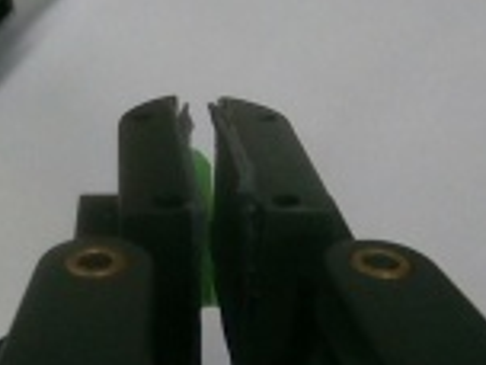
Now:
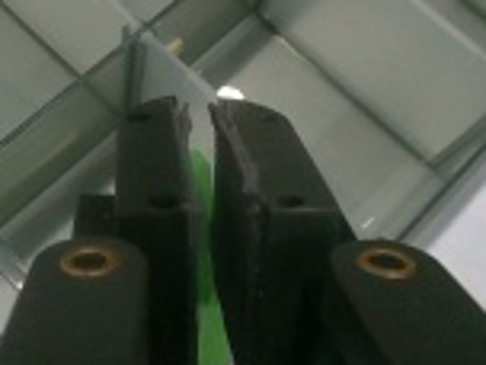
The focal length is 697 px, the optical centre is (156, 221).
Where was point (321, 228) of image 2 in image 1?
on the gripper
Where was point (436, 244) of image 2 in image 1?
out of view
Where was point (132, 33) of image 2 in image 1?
out of view
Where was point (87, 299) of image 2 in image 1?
on the gripper
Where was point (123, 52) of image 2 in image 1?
out of view
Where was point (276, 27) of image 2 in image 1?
out of view
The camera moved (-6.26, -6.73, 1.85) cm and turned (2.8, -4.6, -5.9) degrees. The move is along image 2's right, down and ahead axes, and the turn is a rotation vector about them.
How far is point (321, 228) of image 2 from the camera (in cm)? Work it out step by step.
Match in image 1: it moves with the camera, so can't triangulate
Estimated depth ≈ 8.3 cm
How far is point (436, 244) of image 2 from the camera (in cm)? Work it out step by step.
Match in image 1: out of view, so can't triangulate
Estimated depth ≈ 17.3 cm
